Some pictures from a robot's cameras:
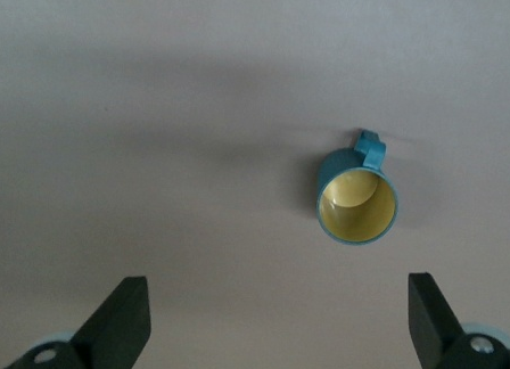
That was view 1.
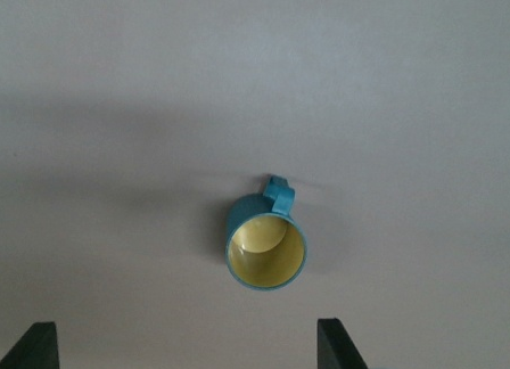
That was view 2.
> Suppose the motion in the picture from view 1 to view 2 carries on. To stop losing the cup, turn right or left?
Left.
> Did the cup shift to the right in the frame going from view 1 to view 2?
No.
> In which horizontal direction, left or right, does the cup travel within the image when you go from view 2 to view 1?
Right.
